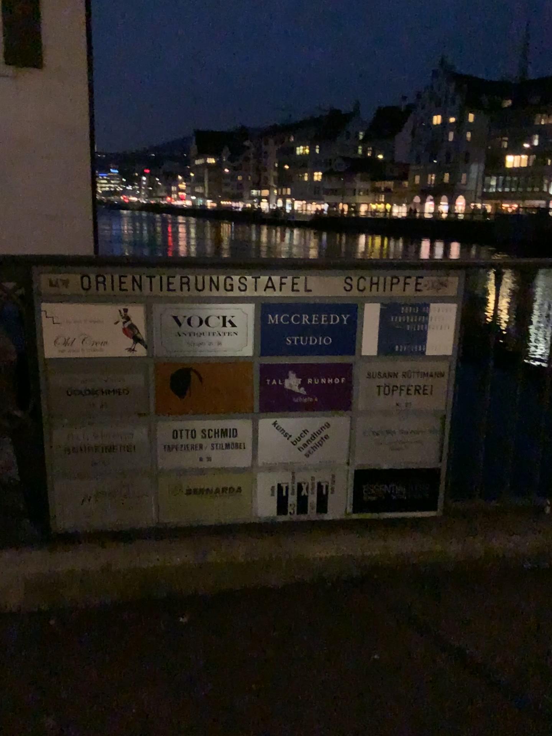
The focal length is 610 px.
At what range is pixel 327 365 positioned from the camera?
2.10m

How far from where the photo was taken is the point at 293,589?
213 cm

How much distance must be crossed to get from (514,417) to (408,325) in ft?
1.94

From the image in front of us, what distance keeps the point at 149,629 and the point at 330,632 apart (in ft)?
1.90

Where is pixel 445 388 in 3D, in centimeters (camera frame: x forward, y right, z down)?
(219, 61, 10)

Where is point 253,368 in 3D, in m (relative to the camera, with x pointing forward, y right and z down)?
(2.06, -0.07, 0.03)

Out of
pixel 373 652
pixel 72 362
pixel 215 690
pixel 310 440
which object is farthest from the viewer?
pixel 310 440

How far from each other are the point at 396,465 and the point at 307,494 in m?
0.34

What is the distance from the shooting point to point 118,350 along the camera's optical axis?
199 centimetres

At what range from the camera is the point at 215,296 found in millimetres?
1990

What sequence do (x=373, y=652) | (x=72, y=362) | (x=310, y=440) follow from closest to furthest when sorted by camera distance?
(x=373, y=652) → (x=72, y=362) → (x=310, y=440)

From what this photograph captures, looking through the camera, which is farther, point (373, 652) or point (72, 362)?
point (72, 362)

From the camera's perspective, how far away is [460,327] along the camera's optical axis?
212cm

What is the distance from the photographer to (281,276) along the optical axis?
2027 millimetres

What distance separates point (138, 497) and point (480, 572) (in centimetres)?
126

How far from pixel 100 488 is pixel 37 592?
40 centimetres

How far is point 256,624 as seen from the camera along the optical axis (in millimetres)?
1964

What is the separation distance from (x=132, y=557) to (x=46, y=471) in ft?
1.37

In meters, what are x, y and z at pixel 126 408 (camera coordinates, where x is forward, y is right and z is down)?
(2.05, -0.50, 0.16)

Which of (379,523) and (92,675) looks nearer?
(92,675)

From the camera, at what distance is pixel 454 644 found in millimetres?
1868

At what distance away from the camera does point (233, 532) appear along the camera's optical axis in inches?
86.0
